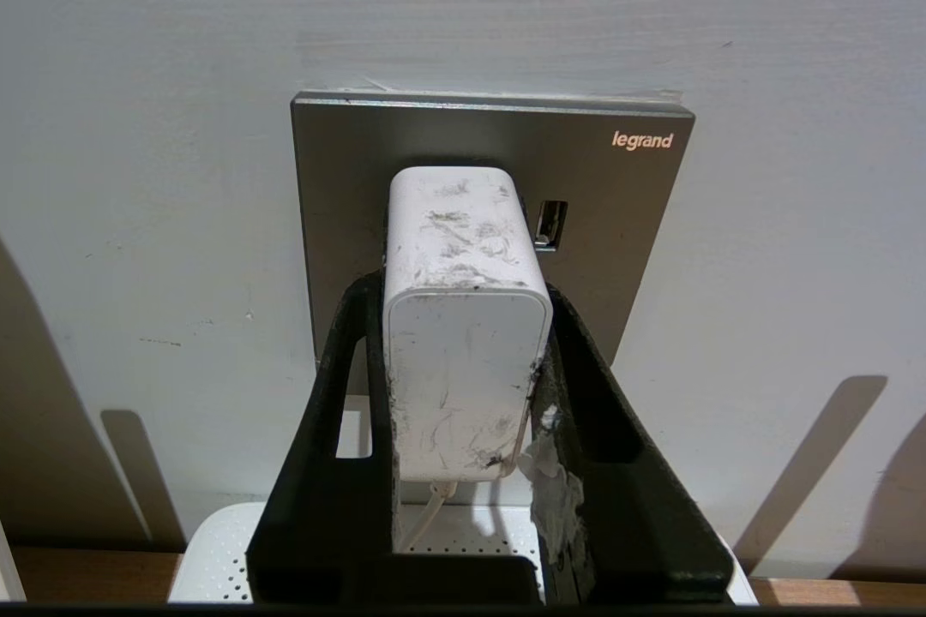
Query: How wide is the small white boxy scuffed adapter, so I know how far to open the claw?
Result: About 3.1 cm across.
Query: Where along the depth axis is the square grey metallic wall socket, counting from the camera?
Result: Depth: 13.2 cm.
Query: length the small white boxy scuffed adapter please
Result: About 7.1 cm.
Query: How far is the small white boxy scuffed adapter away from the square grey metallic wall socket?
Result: About 6.0 cm apart.
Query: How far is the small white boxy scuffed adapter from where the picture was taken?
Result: Maybe 10.3 cm.
